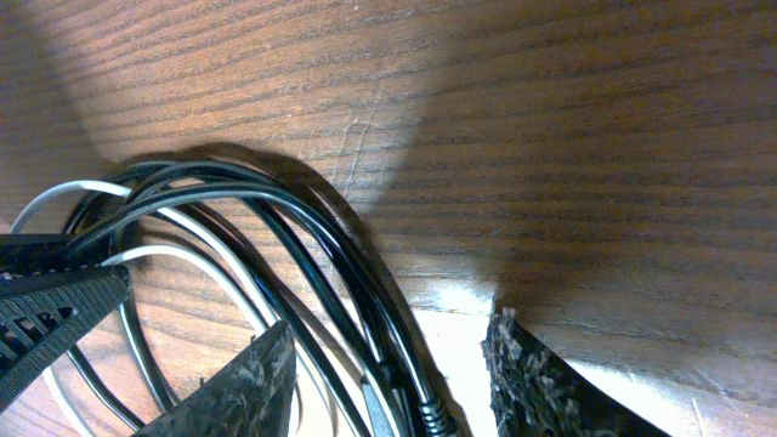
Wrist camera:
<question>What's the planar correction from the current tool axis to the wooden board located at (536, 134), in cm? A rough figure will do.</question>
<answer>The in-plane displacement from the gripper axis to the wooden board located at (536, 134) amounts to 3 centimeters right and 5 centimeters up.</answer>
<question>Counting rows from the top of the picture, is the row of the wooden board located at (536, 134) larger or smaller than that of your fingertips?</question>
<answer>The row number is smaller for the wooden board located at (536, 134).</answer>
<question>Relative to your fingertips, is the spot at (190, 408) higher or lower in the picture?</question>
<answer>The spot at (190, 408) is lower in the picture.</answer>
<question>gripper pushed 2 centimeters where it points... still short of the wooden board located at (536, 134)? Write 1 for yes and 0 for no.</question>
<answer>0</answer>
